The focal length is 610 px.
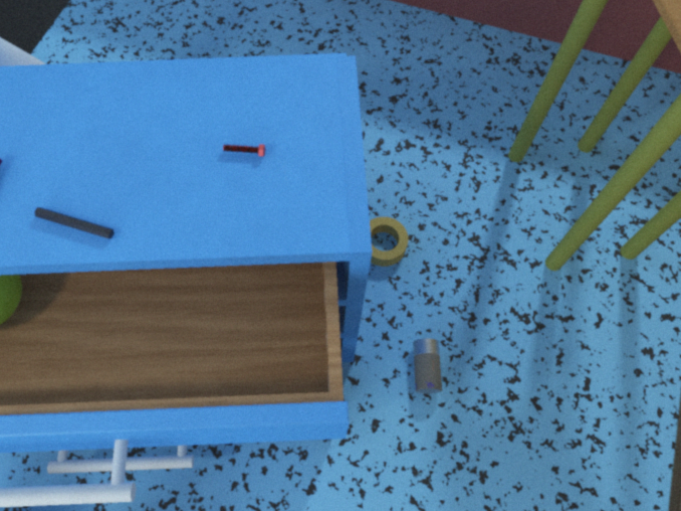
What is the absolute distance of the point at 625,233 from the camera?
0.695 meters

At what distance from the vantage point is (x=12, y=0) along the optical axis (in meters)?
1.804

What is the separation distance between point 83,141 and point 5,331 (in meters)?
0.154

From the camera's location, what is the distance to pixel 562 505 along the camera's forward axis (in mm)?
577

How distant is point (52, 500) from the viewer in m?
0.357

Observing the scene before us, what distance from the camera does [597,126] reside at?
0.694 metres

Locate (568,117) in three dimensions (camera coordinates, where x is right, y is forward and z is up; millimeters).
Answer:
(282, 759, 171)

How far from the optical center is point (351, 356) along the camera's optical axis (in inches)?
23.92

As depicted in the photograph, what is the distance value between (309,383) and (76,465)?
9.85 inches

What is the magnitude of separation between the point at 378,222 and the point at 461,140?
16.4 centimetres

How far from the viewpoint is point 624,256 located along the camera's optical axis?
2.233ft

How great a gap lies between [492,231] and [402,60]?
0.265 metres

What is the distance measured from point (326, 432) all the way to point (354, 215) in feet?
0.450

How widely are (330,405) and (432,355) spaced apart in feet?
0.885

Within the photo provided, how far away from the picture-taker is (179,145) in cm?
40.7

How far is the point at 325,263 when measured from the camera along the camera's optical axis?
0.405 metres

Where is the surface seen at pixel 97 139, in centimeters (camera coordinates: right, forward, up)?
(-16.6, 40.8, 8.0)

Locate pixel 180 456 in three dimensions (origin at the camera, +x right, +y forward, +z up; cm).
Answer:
(-14.1, 53.4, -17.7)
